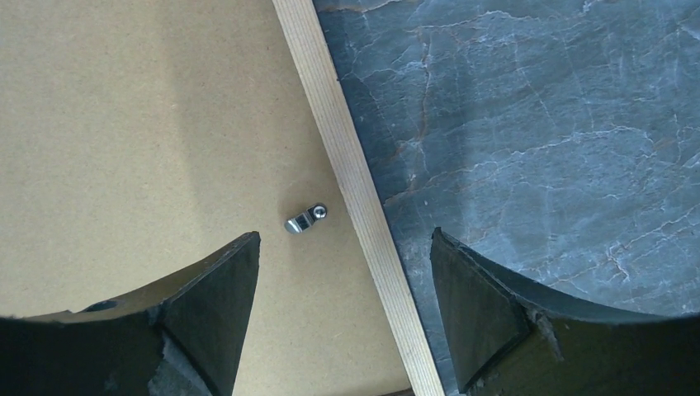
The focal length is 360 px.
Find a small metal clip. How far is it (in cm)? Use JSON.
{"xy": [300, 223], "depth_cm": 17.4}
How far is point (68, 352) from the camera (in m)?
0.049
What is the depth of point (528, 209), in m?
0.173
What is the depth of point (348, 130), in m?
0.147
